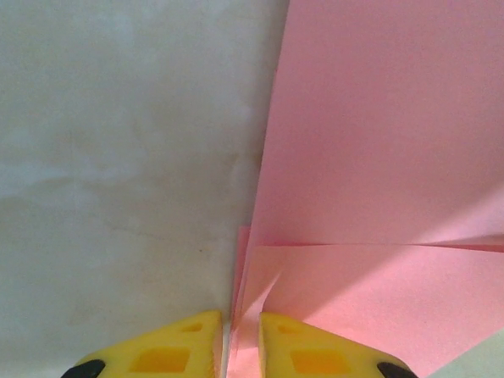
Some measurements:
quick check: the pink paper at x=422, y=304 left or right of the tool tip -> right
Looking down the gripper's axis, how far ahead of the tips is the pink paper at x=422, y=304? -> approx. 0.011 m
